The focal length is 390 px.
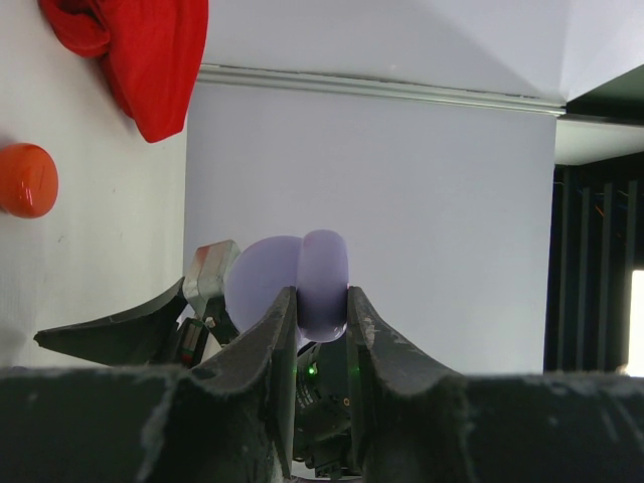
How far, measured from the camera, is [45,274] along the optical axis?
0.980 ft

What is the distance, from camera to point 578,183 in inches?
88.15

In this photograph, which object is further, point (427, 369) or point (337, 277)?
point (337, 277)

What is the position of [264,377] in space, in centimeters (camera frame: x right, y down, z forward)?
(-1.1, 2.5, 7.0)

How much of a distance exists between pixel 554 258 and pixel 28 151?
2505 millimetres

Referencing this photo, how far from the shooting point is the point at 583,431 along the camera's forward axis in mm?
31

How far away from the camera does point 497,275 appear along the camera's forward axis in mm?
1015

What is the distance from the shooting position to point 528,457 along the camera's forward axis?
30mm

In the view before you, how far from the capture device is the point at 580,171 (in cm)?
222.6

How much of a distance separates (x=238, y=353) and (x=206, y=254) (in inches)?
5.91

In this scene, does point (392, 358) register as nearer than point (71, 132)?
Yes

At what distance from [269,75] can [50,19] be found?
2.123ft

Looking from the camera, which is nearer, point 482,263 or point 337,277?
point 337,277

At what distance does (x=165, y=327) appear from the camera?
0.274 meters

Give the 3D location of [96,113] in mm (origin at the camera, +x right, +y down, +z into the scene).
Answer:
(-227, -124, 379)

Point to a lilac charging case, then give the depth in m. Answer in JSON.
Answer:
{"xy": [323, 280], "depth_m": 0.140}

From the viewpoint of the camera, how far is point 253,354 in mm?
84

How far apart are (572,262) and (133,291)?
2.385 m
